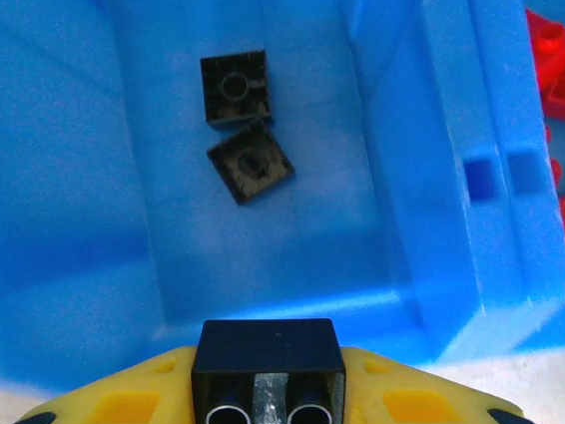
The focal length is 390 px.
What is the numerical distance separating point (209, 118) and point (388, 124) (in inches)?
3.36

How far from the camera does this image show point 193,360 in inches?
3.20

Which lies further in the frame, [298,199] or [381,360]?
[298,199]

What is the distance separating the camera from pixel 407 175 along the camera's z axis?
13.8cm

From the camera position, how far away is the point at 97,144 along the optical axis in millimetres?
182

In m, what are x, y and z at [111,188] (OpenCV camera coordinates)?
(-0.083, -0.012, 0.186)

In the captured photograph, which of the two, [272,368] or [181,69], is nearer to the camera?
[272,368]

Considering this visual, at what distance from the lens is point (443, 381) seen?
0.239ft

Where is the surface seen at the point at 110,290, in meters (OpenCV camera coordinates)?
(-0.076, 0.035, 0.168)

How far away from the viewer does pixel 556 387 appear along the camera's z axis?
199 millimetres

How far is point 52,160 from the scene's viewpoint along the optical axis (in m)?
0.149

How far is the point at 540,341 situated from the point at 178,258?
0.549 feet

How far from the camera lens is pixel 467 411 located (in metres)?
0.063

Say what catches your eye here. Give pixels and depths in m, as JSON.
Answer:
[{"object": "black cube", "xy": [269, 350], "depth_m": 0.081}, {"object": "blue tray", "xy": [432, 132], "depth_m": 0.105}]

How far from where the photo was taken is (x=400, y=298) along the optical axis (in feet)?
0.619

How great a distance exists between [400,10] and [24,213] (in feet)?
0.446

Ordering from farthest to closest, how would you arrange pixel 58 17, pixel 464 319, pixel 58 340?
1. pixel 58 17
2. pixel 58 340
3. pixel 464 319
